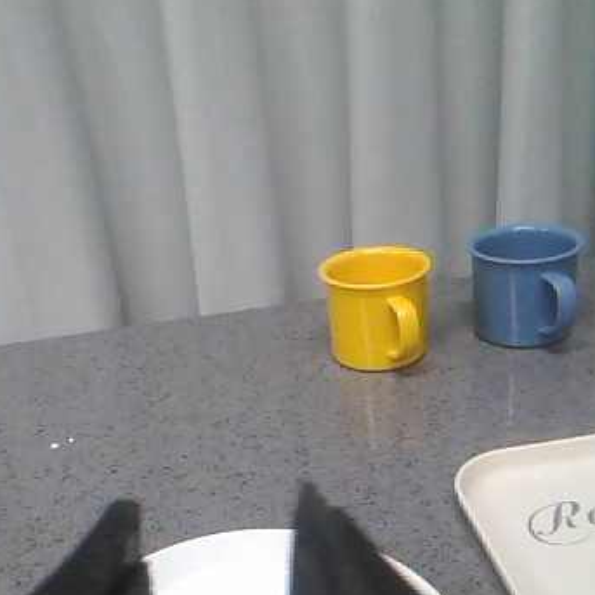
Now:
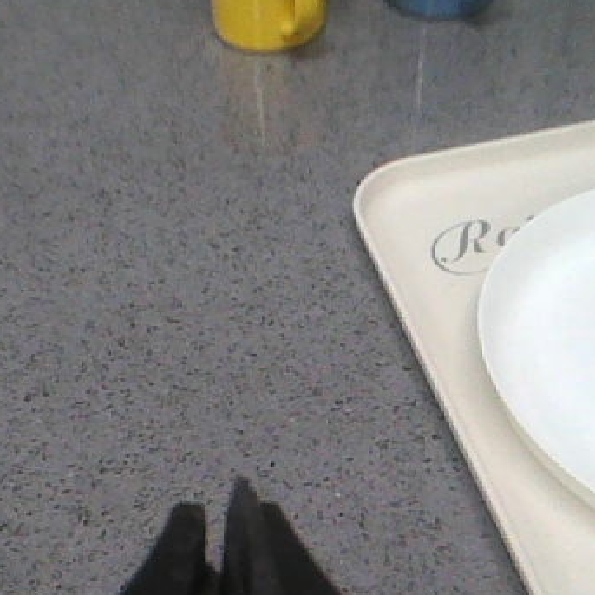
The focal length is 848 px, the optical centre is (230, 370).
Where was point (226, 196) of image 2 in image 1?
[344, 479]
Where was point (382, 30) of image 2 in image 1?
[475, 355]
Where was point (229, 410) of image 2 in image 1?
out of view
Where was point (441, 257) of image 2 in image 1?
[537, 530]
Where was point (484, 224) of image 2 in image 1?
[575, 504]
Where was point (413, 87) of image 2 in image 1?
[504, 398]
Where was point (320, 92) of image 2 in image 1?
[423, 401]
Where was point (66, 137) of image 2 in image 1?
[210, 433]
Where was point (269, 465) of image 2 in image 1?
out of view
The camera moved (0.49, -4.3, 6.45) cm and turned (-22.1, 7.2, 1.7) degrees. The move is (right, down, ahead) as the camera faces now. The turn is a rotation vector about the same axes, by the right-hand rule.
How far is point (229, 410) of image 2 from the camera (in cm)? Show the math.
Same point in image 1: out of view, so can't triangulate
Estimated depth ≈ 32.5 cm
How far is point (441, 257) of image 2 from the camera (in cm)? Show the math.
Same point in image 1: (537, 530)
Lens distortion: small
Corrected for the turn = (537, 530) rotated by (22.1, -7.2, -1.7) degrees = (421, 191)
Parallax in y = 191 − 257 = -66 px
Pixels from centre = 191 − 370 = -179 px
Depth = (focal length × move down − pixels from centre × move ahead) / parallax = (848 × (-4.3) − (-179) × 6.45) / (-66) = (-3646.4 − (-1154.55)) / (-66) = -2491.85 / (-66) = 37.8 cm
